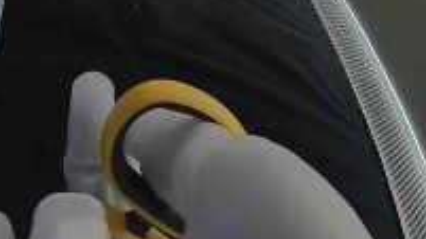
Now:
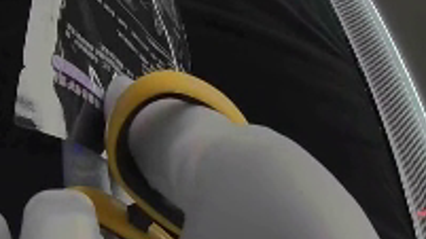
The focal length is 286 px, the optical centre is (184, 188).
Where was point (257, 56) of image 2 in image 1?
[270, 119]
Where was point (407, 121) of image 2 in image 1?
[417, 194]
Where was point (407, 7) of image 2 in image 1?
[421, 80]
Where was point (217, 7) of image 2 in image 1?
[234, 68]
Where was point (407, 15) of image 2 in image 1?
[421, 89]
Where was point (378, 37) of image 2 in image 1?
[391, 109]
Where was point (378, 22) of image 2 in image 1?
[391, 94]
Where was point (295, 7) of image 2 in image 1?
[311, 76]
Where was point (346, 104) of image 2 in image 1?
[356, 175]
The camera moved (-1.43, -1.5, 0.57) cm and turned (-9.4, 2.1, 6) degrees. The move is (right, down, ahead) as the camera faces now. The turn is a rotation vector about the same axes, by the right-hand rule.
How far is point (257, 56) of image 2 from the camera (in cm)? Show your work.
Match in image 1: (270, 119)
Lens distortion: too large to triangulate
Estimated depth ~ 105.0 cm
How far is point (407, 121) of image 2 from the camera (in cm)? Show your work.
Match in image 1: (417, 194)
Lens distortion: too large to triangulate
Estimated depth ~ 114.5 cm
